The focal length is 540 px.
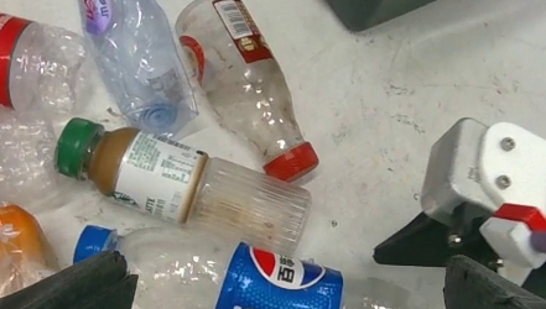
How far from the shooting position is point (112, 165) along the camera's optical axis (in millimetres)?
349

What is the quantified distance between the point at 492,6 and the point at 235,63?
0.303 m

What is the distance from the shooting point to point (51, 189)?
0.369m

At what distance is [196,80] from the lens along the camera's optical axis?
0.438 metres

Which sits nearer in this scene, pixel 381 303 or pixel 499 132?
pixel 499 132

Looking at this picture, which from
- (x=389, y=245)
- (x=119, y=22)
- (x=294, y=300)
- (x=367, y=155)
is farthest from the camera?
(x=367, y=155)

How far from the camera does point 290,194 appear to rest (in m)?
0.370

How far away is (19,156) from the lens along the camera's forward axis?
34.3 centimetres

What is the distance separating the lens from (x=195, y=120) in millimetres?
426

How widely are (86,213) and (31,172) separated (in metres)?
0.051

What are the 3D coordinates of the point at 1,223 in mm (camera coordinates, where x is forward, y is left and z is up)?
(309, 153, -39)

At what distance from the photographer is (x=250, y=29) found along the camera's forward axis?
0.409m

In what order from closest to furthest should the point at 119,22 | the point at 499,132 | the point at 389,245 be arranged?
the point at 499,132 → the point at 389,245 → the point at 119,22

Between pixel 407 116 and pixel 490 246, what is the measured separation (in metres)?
0.276

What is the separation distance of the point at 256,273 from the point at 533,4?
43.1cm

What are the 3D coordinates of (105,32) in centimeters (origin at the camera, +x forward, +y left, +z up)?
(40.6, 12.1, 8.8)

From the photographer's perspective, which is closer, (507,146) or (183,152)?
(507,146)

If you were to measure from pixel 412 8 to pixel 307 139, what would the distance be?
0.570 feet

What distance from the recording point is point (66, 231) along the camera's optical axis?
1.224ft

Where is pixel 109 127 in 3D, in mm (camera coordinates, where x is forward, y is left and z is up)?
(409, 121, 19)

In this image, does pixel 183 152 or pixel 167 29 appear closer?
pixel 183 152

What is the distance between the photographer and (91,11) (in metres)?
0.410

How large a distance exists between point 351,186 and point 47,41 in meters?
0.242
